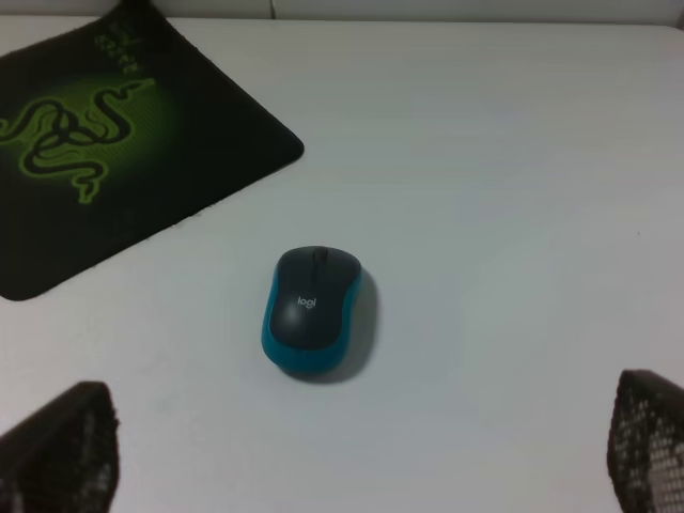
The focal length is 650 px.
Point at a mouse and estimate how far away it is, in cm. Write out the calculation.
Position in the image: (316, 278)
Opposite edges: (268, 301), (351, 318)
Apparent size = √((351 - 268)² + (318 - 301)²) = 85 px
Real size ≈ 5.2 cm
Depth = focal length · real size / apparent size = 650 · 5.2 / 85 = 39.8 cm
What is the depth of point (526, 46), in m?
0.629
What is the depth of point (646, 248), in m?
0.472
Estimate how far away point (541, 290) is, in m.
0.447
